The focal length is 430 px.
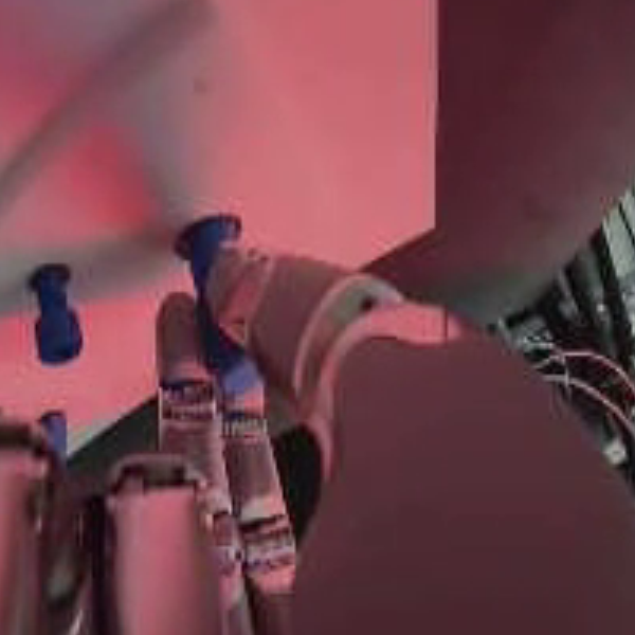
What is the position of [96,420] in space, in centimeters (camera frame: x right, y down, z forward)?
(-12.8, 4.2, 22.8)

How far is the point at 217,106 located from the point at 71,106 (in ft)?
0.113

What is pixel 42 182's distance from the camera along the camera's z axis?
0.299 ft

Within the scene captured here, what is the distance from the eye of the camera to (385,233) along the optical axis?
0.697ft

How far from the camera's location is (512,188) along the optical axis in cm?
22.8

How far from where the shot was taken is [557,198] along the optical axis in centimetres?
26.4

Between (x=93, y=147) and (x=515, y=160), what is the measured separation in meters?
0.186

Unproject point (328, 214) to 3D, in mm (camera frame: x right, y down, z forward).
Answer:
(4, -33, 171)

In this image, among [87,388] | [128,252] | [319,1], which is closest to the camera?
[319,1]

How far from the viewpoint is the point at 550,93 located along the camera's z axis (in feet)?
0.527

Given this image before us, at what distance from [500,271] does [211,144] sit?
31.7 cm

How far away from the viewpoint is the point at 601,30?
0.133 meters

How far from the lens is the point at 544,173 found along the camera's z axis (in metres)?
0.226

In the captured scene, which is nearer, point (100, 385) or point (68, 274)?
point (68, 274)

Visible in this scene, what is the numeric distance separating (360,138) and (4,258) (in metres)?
0.110

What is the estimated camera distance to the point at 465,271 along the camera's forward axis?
32.2cm

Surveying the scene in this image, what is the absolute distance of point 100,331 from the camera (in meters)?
0.155

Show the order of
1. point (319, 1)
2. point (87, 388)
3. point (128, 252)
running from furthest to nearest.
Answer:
1. point (87, 388)
2. point (128, 252)
3. point (319, 1)

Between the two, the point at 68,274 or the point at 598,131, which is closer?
the point at 68,274

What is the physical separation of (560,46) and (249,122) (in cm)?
11.5

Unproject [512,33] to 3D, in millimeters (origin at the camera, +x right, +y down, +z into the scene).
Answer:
(61, -77, 125)

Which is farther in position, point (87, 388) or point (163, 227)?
point (87, 388)
